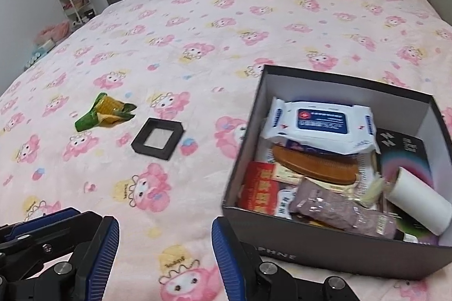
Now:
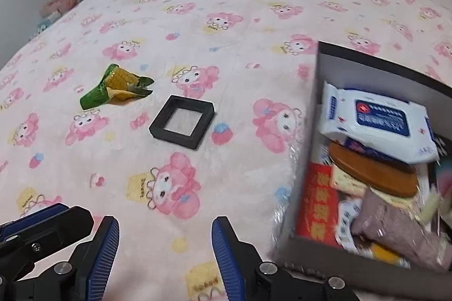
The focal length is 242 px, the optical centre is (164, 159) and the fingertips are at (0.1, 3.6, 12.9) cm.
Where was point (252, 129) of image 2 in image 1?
[213, 141]
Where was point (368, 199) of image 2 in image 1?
[303, 186]
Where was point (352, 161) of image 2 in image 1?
[292, 158]
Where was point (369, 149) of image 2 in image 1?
[308, 147]
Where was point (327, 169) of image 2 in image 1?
[270, 166]
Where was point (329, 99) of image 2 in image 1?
[275, 111]
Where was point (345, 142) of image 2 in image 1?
[286, 143]
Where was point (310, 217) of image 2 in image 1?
[254, 202]
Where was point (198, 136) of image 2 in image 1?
[170, 149]
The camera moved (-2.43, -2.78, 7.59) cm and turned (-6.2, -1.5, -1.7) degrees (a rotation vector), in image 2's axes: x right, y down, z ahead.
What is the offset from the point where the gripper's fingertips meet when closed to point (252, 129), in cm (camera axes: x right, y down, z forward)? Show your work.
Match in image 1: (213, 141)
Lens distortion: too large to triangulate
Depth by eye ≈ 30.0 cm
Right of the camera ≈ 11.4 cm
Down from the camera ≈ -3.9 cm
From the fingertips = (right, down, depth) - fingertips = (11.4, -3.9, 30.0) - (0.1, 3.6, 12.9) = (11.3, -7.5, 17.1) cm
If I closed now, would that point be between the fingertips? no
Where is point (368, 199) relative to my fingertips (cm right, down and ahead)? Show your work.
Match in image 1: (303, 186)
Lens distortion: too large to triangulate
Depth by eye ≈ 15.9 cm
Right of the camera ≈ 18.4 cm
Down from the camera ≈ 3.7 cm
From the fingertips = (right, down, depth) - fingertips = (18.4, 3.7, 15.9) - (0.1, 3.6, 12.9) = (18.3, 0.1, 3.0) cm
If I closed now, would that point be between the fingertips? no
